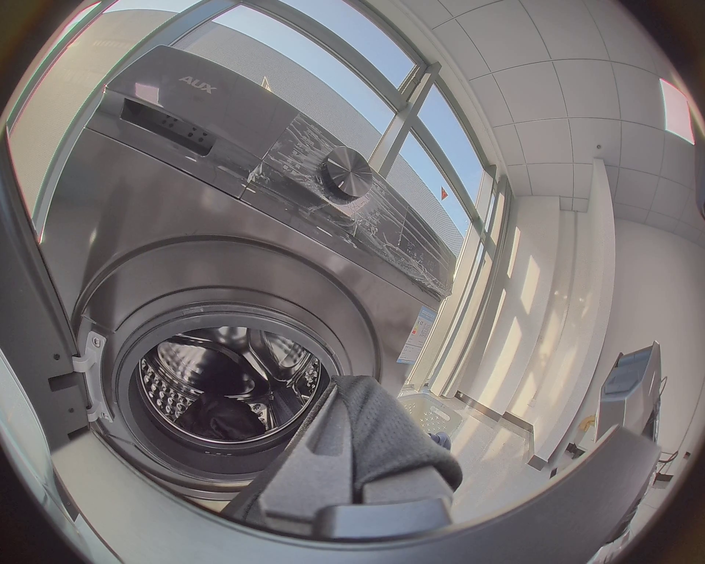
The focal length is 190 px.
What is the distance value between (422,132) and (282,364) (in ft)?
5.676

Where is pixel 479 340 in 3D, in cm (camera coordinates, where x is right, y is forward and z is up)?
(150.4, 194.3, -69.4)

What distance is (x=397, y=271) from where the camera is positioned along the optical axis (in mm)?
267

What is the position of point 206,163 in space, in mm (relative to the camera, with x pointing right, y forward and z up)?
(-128, 124, 104)

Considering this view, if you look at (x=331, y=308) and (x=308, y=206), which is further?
(x=331, y=308)

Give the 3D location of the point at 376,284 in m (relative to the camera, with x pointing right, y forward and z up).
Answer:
(0.033, 0.253, -0.003)

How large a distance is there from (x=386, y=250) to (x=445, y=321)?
193.8cm

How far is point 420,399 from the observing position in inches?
33.37

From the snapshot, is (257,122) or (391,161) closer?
(257,122)

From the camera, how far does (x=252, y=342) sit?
1.484ft

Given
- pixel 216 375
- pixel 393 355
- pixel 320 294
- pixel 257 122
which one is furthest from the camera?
pixel 216 375

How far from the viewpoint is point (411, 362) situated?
34.8 cm

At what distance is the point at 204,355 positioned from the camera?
397mm

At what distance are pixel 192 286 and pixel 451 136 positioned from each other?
2132 mm

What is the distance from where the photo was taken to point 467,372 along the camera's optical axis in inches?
75.69

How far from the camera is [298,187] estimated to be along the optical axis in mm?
168

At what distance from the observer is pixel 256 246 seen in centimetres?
17.2

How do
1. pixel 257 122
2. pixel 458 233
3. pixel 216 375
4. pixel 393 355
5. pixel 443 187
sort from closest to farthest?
1. pixel 257 122
2. pixel 393 355
3. pixel 216 375
4. pixel 443 187
5. pixel 458 233

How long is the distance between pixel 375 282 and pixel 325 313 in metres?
0.077

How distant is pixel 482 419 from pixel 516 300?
142.4 cm

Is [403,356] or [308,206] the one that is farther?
[403,356]

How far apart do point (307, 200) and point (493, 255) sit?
2.442 meters

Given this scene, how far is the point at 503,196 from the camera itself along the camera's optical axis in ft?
6.209
